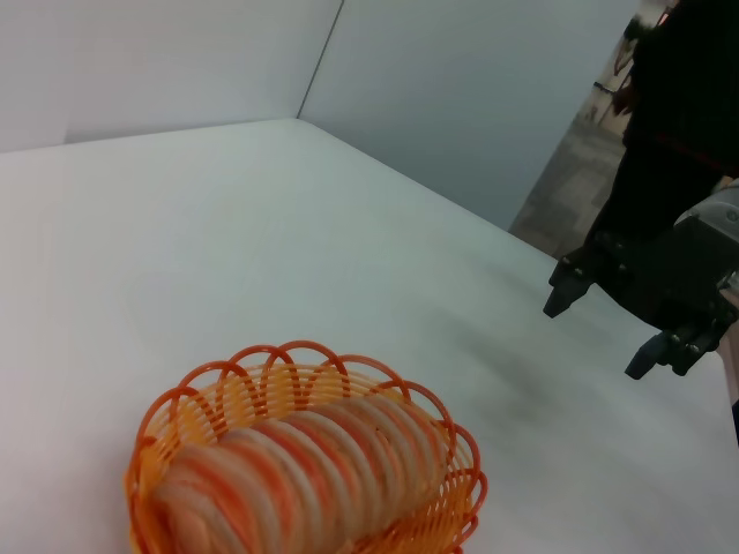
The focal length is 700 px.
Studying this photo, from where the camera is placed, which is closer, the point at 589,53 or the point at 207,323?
the point at 207,323

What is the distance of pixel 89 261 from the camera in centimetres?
43.3

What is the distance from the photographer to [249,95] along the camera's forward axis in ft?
2.522

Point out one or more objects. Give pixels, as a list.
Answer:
- basket (150,439)

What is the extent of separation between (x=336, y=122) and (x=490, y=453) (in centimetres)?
59.2

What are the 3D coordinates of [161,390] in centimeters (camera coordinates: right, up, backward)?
(-10.2, -5.6, -35.9)

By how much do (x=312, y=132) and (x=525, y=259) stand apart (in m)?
0.303

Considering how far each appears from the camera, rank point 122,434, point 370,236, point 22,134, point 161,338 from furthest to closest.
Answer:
point 370,236 > point 22,134 > point 161,338 > point 122,434

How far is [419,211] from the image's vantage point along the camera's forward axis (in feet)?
2.498

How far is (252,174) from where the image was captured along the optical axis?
2.172ft

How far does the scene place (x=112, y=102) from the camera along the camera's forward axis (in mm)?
579

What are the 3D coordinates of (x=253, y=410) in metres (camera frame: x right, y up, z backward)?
(-0.051, -0.061, -0.328)

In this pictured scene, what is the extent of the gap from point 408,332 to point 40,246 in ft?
0.820

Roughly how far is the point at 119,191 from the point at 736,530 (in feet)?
1.595

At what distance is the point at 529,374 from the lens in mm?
534

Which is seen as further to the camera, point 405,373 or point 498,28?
point 498,28

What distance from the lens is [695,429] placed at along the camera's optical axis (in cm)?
56.4

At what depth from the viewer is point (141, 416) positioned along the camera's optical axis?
1.110ft
